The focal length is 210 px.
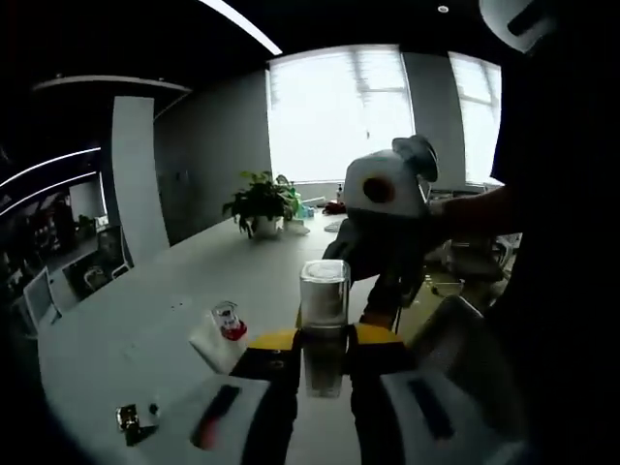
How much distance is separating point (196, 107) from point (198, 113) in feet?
0.508

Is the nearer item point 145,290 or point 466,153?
point 145,290

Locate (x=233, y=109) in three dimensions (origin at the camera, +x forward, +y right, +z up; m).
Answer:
(2.342, -1.121, 1.721)

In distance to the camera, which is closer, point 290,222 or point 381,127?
point 290,222

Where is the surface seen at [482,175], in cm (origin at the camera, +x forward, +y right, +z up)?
(181.0, 209.6, 70.1)

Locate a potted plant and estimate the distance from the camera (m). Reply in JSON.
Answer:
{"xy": [260, 202], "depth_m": 0.973}

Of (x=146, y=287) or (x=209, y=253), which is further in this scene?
(x=209, y=253)

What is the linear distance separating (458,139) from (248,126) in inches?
104.87

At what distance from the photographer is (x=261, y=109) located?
227.7 cm

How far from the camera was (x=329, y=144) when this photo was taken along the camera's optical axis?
226.7cm

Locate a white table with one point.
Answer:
[145,320]

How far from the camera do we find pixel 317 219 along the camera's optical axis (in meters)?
1.319

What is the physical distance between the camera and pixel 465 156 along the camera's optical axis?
181.2 cm

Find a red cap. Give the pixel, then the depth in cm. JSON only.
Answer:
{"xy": [235, 333], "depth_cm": 27.2}

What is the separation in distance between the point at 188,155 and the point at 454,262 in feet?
12.201

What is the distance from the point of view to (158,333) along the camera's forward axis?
1.257 ft

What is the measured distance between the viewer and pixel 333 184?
236.8cm

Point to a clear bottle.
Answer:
(325, 314)

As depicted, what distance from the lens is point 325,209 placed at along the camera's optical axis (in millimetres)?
1488

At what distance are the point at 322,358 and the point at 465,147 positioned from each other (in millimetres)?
2687

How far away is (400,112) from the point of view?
191.1 centimetres
